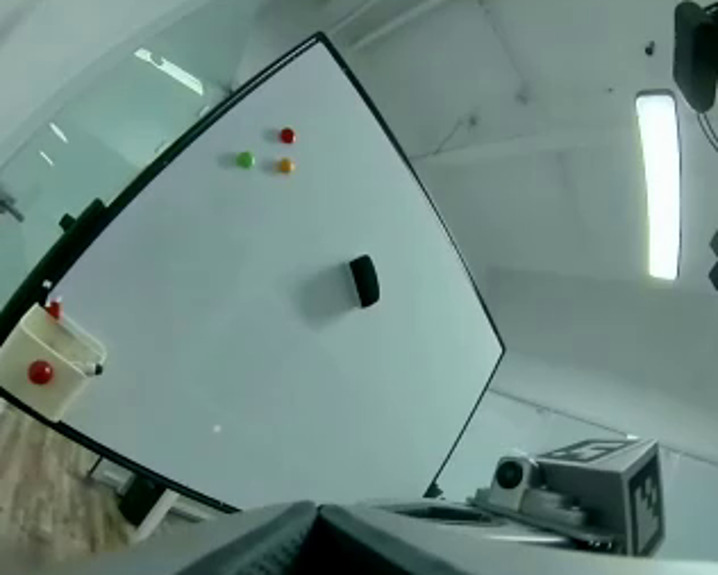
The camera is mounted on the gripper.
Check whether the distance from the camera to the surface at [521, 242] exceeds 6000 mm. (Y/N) N
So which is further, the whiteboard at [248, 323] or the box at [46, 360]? The whiteboard
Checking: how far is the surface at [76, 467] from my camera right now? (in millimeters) 1454 mm
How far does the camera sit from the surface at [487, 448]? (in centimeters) 297.6 cm
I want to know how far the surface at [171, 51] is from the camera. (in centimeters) 115.7 cm
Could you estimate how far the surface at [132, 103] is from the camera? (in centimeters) 115.7 cm
